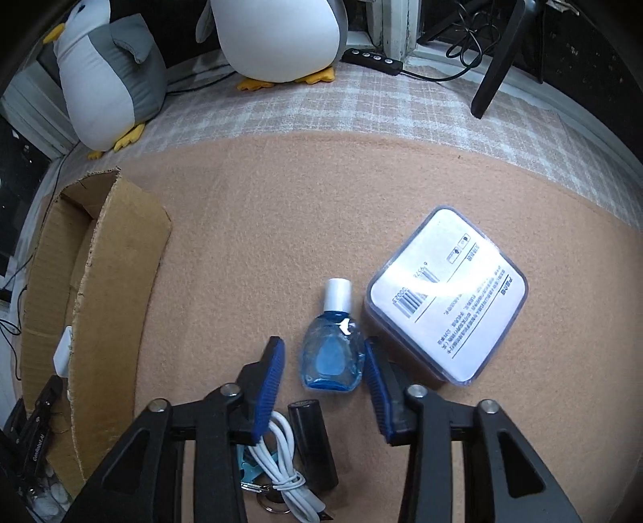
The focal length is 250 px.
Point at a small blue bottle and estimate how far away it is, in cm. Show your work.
Position in the image: (333, 340)
Edge pixels: (330, 390), (339, 278)
Apparent size = √((339 - 330)² + (390 - 278)²) = 112 px
Actual size ≈ 5.4 cm
Depth = focal length · actual size / apparent size = 250 · 5.4 / 112 = 12.1 cm
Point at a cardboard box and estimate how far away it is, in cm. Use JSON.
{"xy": [112, 253], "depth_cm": 10.4}
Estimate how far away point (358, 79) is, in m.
0.188
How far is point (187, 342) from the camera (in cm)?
13.8
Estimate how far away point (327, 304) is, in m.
0.121
